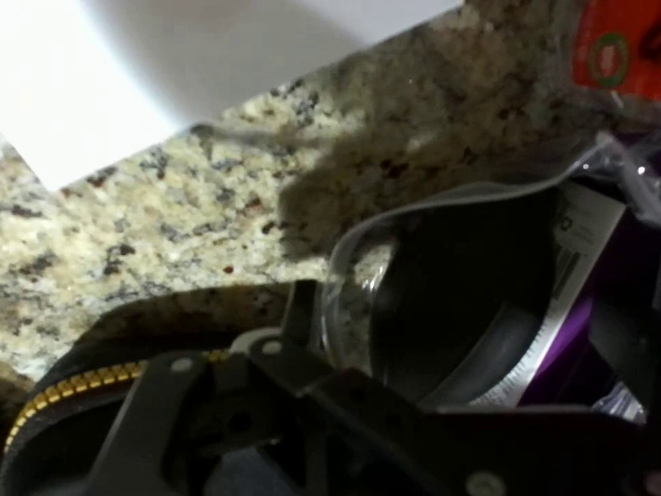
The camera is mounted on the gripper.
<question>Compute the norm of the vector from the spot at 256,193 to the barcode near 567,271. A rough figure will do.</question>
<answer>10 cm</answer>
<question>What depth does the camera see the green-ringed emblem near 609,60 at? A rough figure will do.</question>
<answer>15 cm</answer>
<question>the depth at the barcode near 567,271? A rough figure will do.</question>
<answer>16 cm</answer>
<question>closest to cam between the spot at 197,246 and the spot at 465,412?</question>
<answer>the spot at 465,412</answer>
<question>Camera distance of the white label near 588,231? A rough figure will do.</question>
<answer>15 cm</answer>
